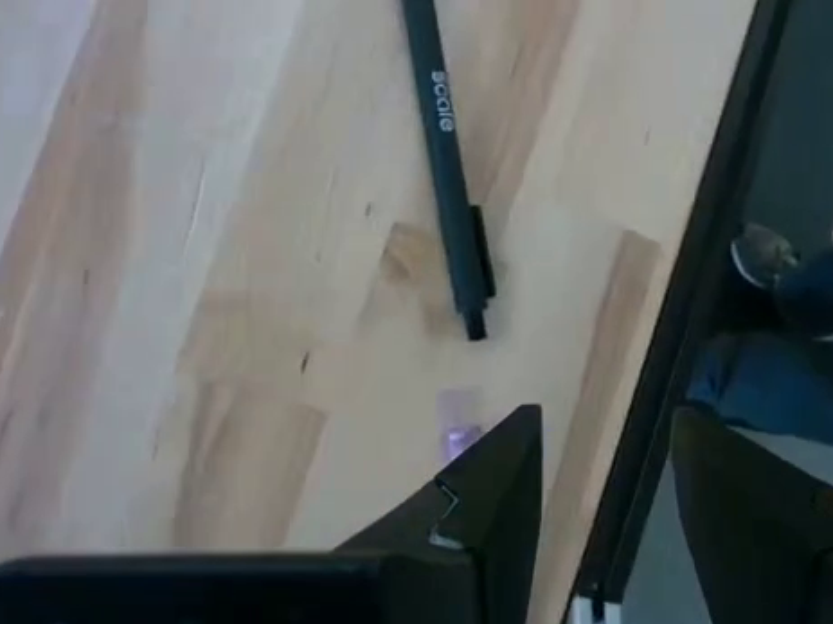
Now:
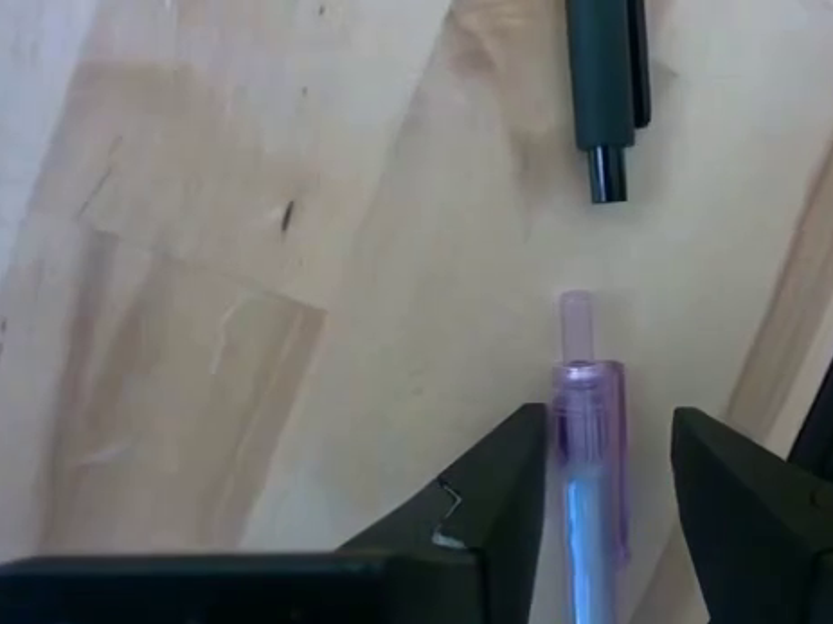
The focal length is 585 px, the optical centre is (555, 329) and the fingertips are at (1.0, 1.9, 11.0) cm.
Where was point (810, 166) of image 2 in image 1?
[594, 308]
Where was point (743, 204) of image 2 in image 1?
[554, 331]
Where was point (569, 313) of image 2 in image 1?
[452, 402]
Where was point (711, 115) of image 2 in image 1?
[531, 286]
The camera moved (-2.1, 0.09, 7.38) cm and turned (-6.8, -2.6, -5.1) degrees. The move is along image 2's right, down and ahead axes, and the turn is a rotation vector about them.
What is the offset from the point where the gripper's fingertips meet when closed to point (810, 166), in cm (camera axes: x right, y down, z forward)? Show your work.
Match in image 1: (594, 308)
Lens distortion: small
With the camera's turn undone = (594, 308) rotated by (6.8, 2.6, 5.1) degrees = (626, 243)
Parallax in x = 626 - 810 = -184 px
Pixels from centre = 626 - 555 = 71 px
Depth = (focal length * move right - pixels from centre * move ahead) / parallax = (585 * (-2.1) - 71 * 7.38) / (-184) = (-1228.5 - 523.98) / (-184) = -1752.48 / (-184) = 9.5 cm
Right of the camera = (x - centre x) * depth / focal length = (810 - 555) * 9.5 / 585 = 4.1 cm
Down from the camera = (y - centre y) * depth / focal length = (166 - 329) * 9.5 / 585 = -2.6 cm
From the fingertips = (right, down, depth) - fingertips = (4.1, -2.6, 9.5) - (1.0, 1.9, 11.0) = (3.1, -4.5, -1.5) cm
Between the fingers? no
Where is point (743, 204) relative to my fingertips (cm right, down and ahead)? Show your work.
Match in image 1: (554, 331)
Lens distortion: small
With the camera's turn undone = (554, 331) rotated by (6.8, 2.6, 5.1) degrees = (584, 262)
Parallax in x = 584 - 743 = -159 px
Pixels from centre = 584 - 555 = 29 px
Depth = (focal length * move right - pixels from centre * move ahead) / parallax = (585 * (-2.1) - 29 * 7.38) / (-159) = (-1228.5 - 214.02) / (-159) = -1442.52 / (-159) = 9.1 cm
Right of the camera = (x - centre x) * depth / focal length = (743 - 555) * 9.1 / 585 = 2.9 cm
Down from the camera = (y - centre y) * depth / focal length = (204 - 329) * 9.1 / 585 = -1.9 cm
From the fingertips = (right, down, depth) - fingertips = (2.9, -1.9, 9.1) - (1.0, 1.9, 11.0) = (1.9, -3.8, -1.9) cm
Between the fingers? no
